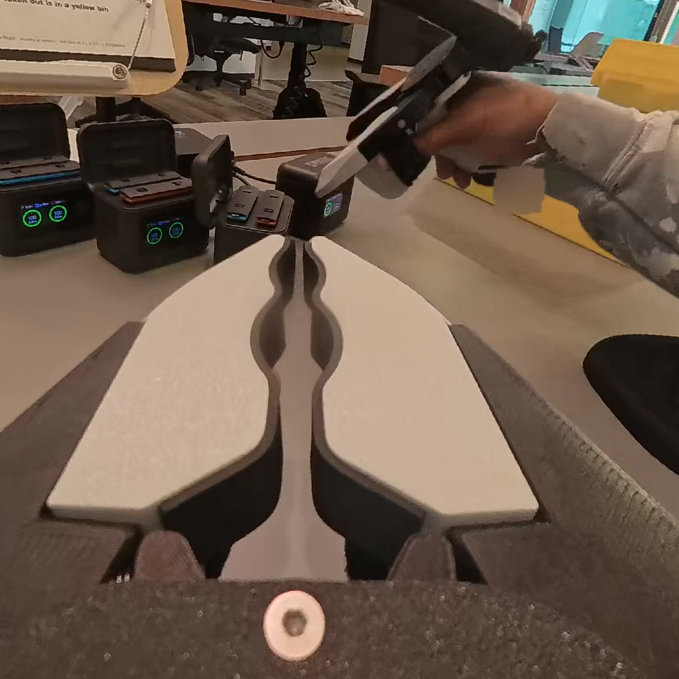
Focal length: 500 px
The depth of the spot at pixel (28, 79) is 35.3 centimeters.
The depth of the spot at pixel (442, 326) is 9.7 centimeters.
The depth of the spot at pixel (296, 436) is 25.2 centimeters.
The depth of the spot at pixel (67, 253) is 34.6 centimeters.
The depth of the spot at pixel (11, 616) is 5.4 centimeters.
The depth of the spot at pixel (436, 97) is 34.0 centimeters.
